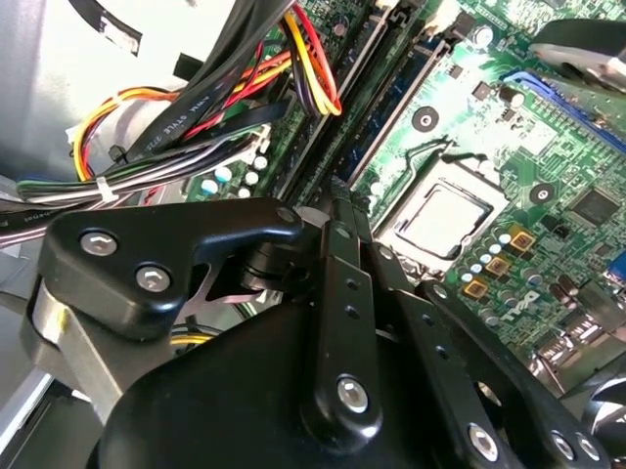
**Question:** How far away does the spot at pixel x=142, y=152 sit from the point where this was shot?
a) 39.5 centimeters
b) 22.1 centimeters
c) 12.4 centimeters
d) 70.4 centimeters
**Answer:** c

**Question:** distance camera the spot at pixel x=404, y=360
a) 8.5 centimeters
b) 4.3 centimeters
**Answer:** a

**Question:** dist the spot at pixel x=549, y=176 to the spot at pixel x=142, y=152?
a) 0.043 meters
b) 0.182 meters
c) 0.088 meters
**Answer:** b

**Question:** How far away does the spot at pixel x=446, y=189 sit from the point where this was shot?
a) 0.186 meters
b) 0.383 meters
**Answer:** a

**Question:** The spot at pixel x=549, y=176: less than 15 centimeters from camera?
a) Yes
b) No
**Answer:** b

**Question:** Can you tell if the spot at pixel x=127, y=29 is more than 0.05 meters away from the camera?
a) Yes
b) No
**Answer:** a

